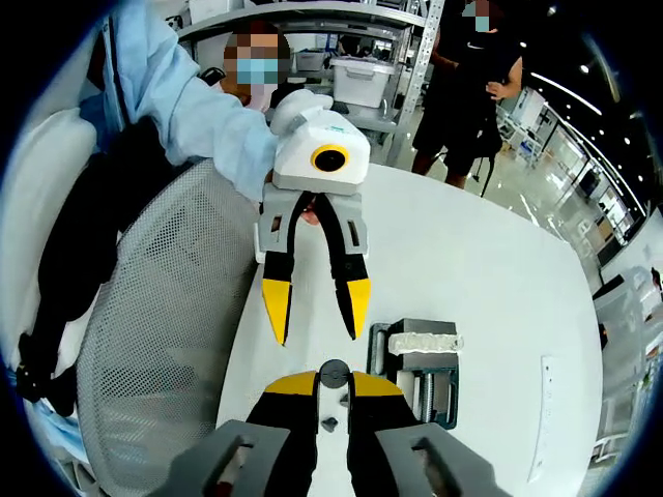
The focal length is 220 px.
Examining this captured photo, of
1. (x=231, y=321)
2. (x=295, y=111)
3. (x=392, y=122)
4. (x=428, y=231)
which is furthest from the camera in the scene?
(x=392, y=122)

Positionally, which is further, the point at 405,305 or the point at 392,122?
the point at 392,122

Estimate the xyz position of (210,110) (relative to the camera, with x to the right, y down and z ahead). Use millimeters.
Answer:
(-143, -178, 178)

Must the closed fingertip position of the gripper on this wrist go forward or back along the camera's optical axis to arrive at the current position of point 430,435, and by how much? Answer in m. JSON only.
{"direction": "back", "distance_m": 0.080}

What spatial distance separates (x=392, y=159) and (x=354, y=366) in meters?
0.965

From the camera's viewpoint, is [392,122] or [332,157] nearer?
[332,157]

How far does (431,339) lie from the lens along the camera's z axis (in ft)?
0.745

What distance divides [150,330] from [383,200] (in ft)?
1.490

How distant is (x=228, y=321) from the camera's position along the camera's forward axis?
29.7 cm

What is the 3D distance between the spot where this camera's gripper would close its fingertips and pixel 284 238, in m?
0.100

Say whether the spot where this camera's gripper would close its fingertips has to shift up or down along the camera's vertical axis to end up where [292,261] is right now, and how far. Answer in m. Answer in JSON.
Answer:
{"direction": "up", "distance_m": 0.063}

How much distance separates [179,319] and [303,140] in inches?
10.44

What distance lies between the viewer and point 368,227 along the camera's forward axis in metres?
0.377

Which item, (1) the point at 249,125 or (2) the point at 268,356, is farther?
(2) the point at 268,356

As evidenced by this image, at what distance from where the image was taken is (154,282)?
19.7 cm

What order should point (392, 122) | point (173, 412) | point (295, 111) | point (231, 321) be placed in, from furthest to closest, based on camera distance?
point (392, 122), point (231, 321), point (173, 412), point (295, 111)

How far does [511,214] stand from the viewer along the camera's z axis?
489 millimetres

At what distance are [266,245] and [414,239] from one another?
0.956 ft

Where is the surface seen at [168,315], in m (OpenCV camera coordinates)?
(-0.213, 0.067, 0.217)

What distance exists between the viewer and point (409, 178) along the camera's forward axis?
19.01 inches

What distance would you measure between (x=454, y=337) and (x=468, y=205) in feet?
1.264

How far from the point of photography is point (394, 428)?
0.179ft

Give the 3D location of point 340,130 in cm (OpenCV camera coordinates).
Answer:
(0.4, -9.2, 13.2)

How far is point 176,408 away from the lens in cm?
17.6

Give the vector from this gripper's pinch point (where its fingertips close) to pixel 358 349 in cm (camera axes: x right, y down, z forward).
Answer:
(2.8, 4.8, 13.8)

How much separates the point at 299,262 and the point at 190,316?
18.1cm

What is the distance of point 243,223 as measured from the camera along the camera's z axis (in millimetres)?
305
